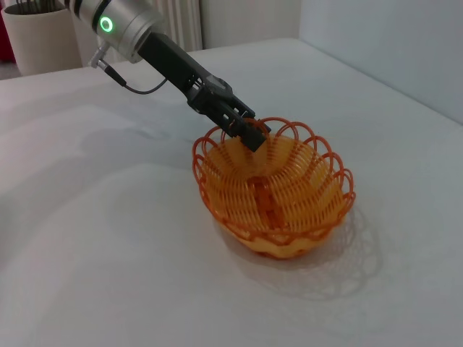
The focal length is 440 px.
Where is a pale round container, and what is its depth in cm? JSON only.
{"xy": [40, 37], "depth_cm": 190.8}
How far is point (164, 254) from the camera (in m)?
0.353
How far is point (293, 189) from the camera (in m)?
0.403
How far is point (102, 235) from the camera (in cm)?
37.6
